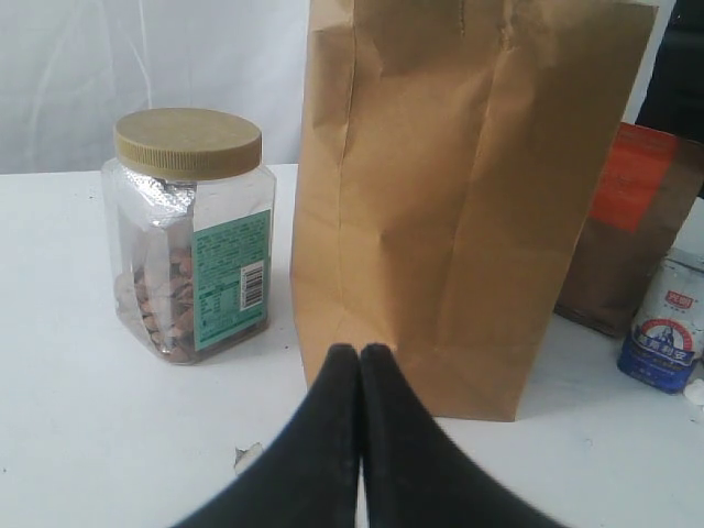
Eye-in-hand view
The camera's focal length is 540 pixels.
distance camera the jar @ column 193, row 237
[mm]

345 mm.

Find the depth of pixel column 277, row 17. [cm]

76.8 cm.

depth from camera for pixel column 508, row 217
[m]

0.297 m.

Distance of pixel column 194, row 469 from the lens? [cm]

31.6 cm.

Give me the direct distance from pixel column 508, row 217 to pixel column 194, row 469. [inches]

9.0 in.

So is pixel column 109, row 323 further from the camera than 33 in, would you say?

No.

